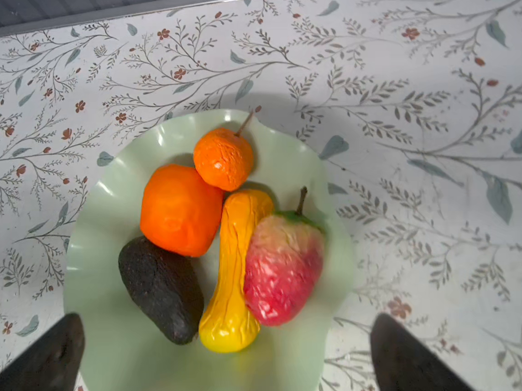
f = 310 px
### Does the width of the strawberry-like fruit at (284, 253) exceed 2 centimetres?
yes

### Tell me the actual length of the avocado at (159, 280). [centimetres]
Somewhere around 8.4 centimetres.

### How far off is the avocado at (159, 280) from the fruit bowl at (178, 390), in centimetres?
Estimated: 7.0 centimetres.

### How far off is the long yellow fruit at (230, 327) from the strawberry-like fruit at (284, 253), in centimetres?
It's about 7.1 centimetres.

